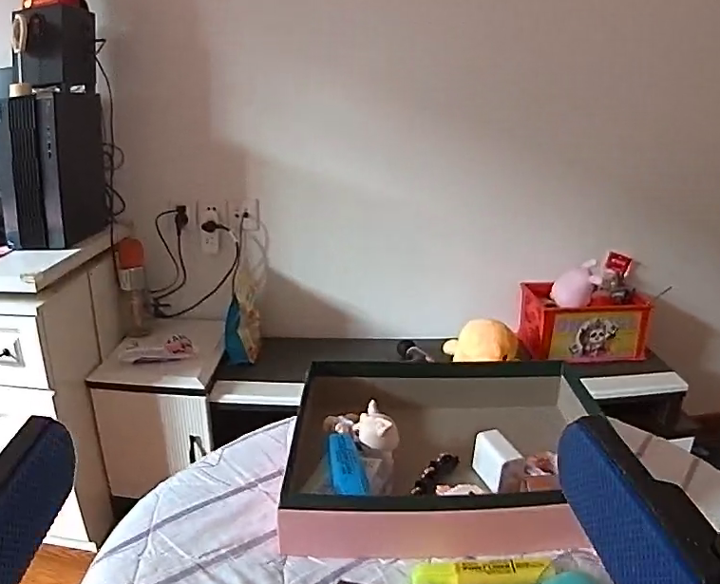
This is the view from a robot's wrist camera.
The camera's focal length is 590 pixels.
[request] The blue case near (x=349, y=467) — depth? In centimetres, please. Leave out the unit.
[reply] 43
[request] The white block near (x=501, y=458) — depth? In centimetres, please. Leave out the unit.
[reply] 45
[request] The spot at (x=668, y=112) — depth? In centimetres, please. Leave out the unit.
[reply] 146
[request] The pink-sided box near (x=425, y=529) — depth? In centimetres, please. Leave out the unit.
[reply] 39
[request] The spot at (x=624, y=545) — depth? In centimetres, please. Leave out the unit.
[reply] 8
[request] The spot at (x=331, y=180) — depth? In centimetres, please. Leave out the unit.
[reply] 149
